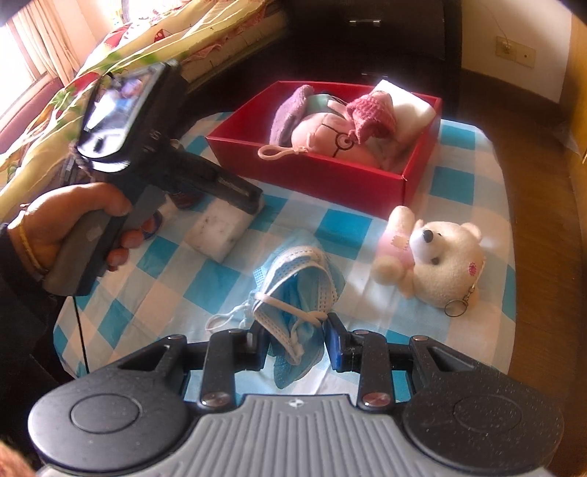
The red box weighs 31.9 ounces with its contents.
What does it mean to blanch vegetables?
Boil briefly, then cool quickly

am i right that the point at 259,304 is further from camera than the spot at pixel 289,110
No

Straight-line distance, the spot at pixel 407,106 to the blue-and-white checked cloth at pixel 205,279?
~29.8 cm

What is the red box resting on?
A checked tablecloth

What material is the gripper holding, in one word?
Fabric

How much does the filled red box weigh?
31.9 ounces

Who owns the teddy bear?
Can't tell from the photo

